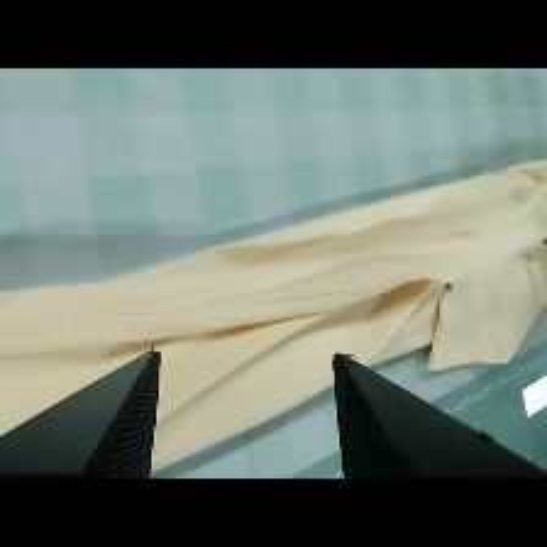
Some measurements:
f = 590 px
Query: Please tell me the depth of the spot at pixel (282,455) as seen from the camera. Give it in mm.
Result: Roughly 418mm from the viewpoint.
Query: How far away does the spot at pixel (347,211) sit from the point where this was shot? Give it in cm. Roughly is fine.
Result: It's about 48cm away.
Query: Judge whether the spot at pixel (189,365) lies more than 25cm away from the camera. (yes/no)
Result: yes
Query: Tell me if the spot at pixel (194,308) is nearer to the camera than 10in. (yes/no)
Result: no
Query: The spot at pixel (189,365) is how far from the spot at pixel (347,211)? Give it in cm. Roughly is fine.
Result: About 19cm, straight-line.
